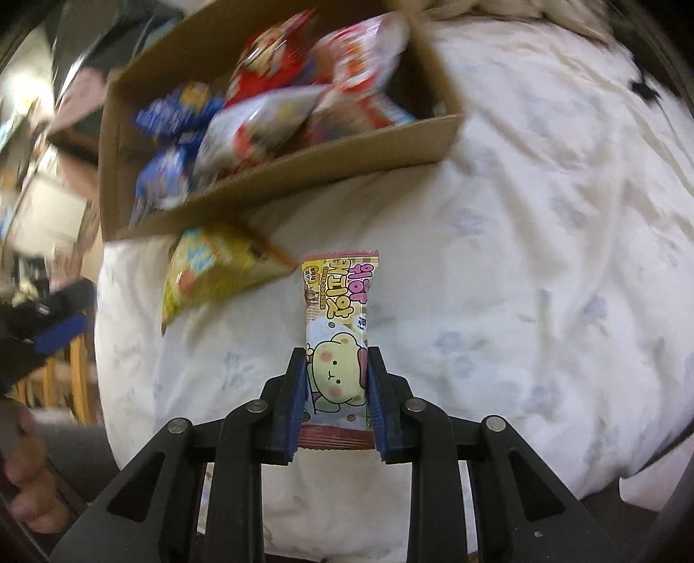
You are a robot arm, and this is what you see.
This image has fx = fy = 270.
[request] Please tell me the depth of the spot at pixel (x=135, y=339) as seen from the camera. (Unit: centimeters) Roughly is fine.
[reply] 24 cm.
[request] Taking 10 cm as the threshold, is the spot at pixel (x=257, y=333) beyond it from the camera? Return a boolean.
[reply] True
[request] What's the camera depth reading for the spot at pixel (x=387, y=412) (centimeters)? Roughly is fine.
[reply] 7 cm.
[request] Please determine how far apart the spot at pixel (x=292, y=487) and the spot at pixel (x=315, y=156) are. (Unit: centimeters) Roughly is fine.
[reply] 22 cm.
